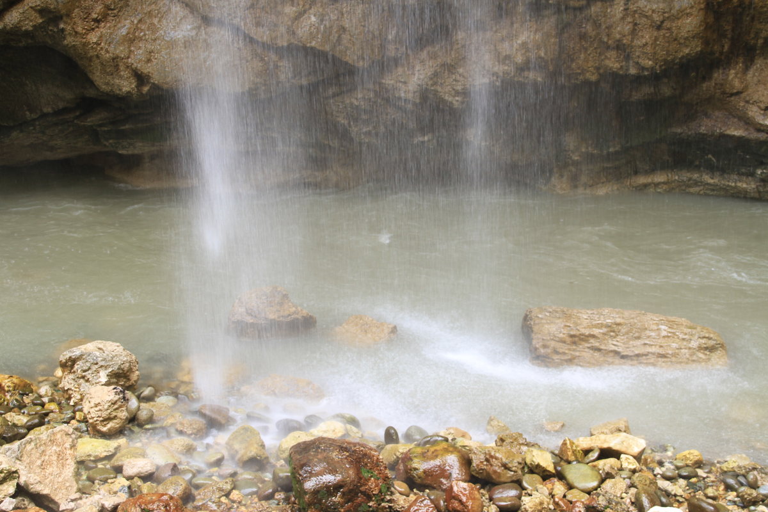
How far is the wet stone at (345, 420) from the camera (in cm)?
414.8
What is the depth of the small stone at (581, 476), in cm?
343.2
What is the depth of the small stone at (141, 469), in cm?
348.4
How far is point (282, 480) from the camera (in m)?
3.39
